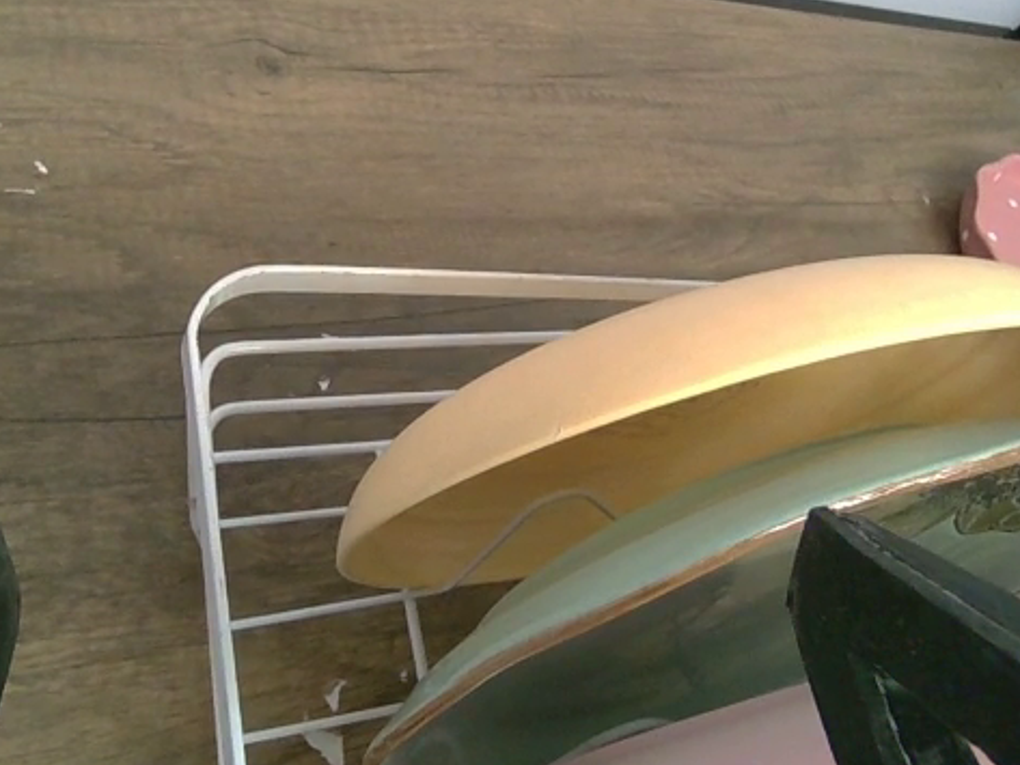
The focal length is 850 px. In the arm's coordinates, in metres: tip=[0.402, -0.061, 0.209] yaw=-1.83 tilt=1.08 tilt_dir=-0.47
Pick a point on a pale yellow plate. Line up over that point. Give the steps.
Pale yellow plate: pixel (714, 386)
Where the gripper would land: (171, 738)
Offset right in the image ≈ 0.059 m
Offset up in the image ≈ 0.037 m
Image right, in the arm's axes = (cos(yaw), sin(yaw)) = (cos(-1.83), sin(-1.83)) = (-0.256, -0.967)
Image up, in the arm's axes = (-sin(yaw), cos(yaw)) = (0.967, -0.256)
Move = offset right · image right + offset up · image up = 0.059 · (-0.256, -0.967) + 0.037 · (0.967, -0.256) = (0.021, -0.067) m
New position = tip + move = (0.402, -0.061) + (0.021, -0.067) = (0.423, -0.128) m
Distance to move = √(0.021² + (-0.067)²) = 0.070 m
Lined up already (within 0.02 m)? 0.070 ≥ 0.02, so no
